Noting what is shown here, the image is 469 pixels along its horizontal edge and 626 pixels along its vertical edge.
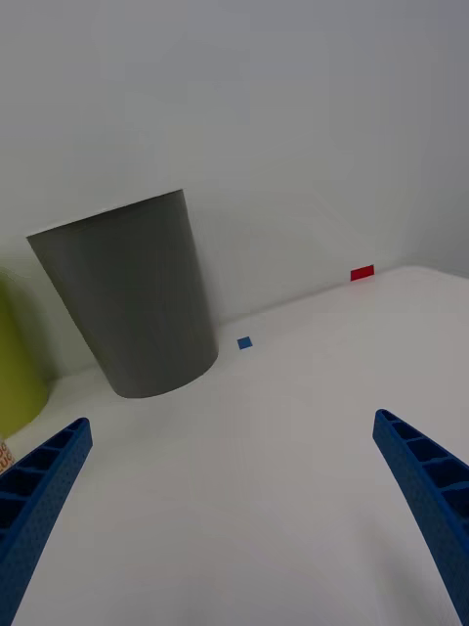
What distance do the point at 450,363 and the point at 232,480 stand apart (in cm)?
24.0

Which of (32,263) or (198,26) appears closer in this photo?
(198,26)

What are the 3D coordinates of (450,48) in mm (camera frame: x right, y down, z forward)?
(329, -401, 574)

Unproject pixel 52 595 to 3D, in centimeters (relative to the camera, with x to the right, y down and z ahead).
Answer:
(-12.2, 19.0, 25.6)

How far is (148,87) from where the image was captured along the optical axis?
1.742ft

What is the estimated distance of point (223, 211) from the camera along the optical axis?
60.5 cm

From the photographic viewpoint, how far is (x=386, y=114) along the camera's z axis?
1.946ft

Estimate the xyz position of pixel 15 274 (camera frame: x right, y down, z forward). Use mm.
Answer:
(-333, -60, 582)

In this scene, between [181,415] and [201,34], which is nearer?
[181,415]

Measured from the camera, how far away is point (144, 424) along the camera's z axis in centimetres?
42.7

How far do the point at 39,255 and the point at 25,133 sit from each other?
21.4 cm

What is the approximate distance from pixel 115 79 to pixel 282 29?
245mm

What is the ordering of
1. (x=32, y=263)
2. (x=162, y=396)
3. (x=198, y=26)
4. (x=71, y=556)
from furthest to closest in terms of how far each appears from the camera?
(x=32, y=263) → (x=198, y=26) → (x=162, y=396) → (x=71, y=556)

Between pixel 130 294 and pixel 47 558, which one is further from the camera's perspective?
pixel 130 294

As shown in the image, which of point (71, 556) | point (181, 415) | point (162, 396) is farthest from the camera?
point (162, 396)

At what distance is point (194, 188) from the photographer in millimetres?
586

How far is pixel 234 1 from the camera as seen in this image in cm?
51.5

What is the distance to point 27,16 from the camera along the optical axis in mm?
481

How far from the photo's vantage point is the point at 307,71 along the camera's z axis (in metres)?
0.557

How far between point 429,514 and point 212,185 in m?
0.550

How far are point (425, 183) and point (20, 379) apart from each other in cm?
69.2

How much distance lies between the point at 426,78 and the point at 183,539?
0.693 m

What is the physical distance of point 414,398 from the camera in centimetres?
34.0
